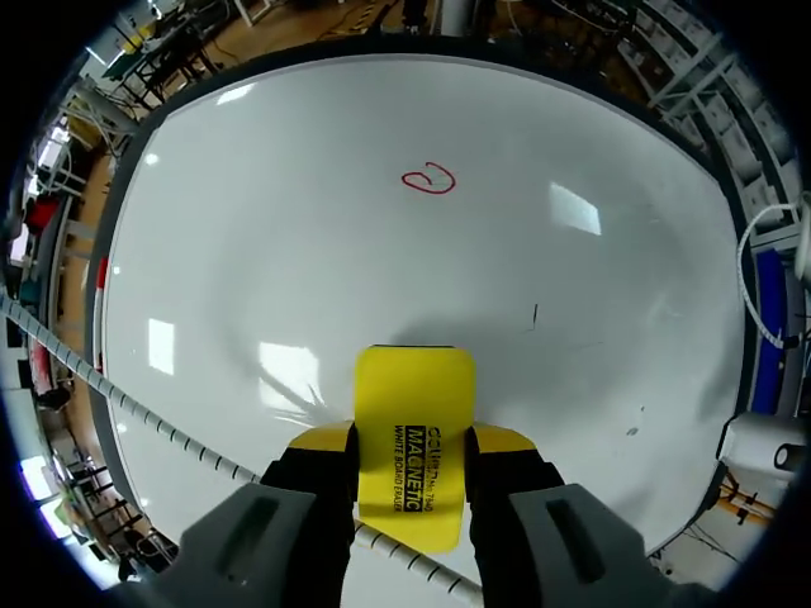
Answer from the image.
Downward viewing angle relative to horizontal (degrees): 85 deg
